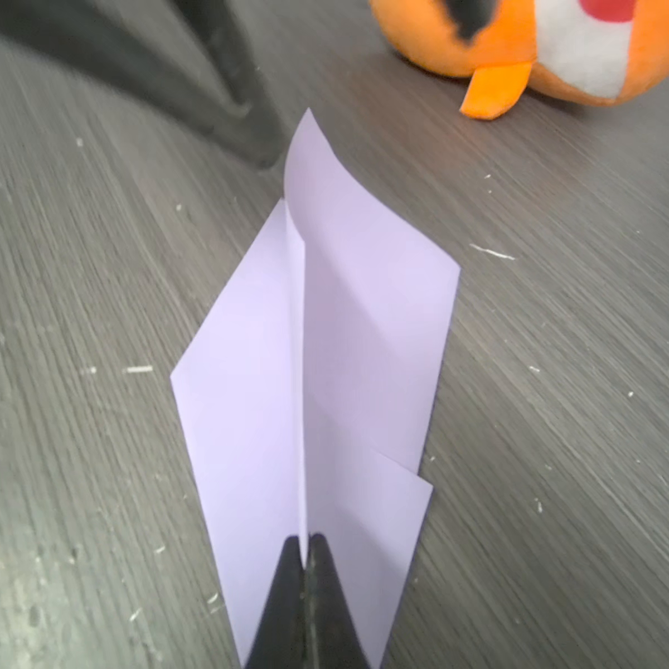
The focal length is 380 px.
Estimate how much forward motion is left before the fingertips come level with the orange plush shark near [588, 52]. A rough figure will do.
~20 centimeters

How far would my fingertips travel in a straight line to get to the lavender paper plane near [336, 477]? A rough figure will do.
~4 centimeters

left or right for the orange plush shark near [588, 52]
right

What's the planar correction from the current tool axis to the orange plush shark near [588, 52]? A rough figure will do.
16 centimeters to the right, 13 centimeters up

